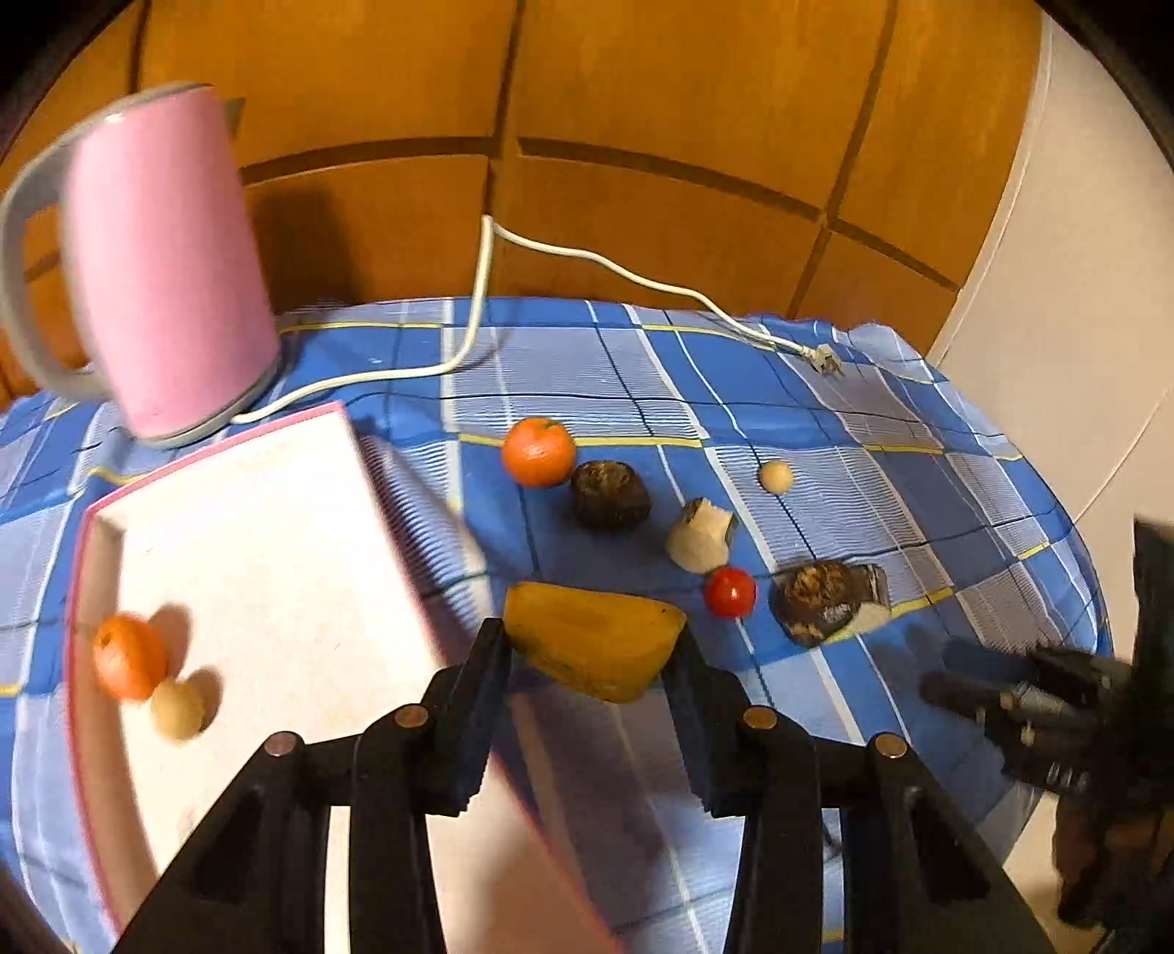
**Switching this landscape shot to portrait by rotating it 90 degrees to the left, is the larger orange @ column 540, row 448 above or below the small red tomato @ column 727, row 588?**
below

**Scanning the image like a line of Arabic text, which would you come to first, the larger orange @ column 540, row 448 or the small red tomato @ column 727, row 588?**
the small red tomato

